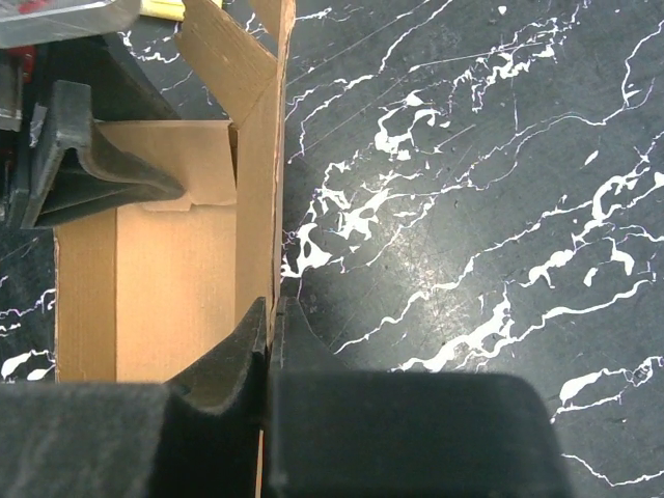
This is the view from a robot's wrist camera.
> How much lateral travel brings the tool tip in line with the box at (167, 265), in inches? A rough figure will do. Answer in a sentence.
My estimate is 3 inches to the left.
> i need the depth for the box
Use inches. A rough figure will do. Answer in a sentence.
It's 11 inches away.
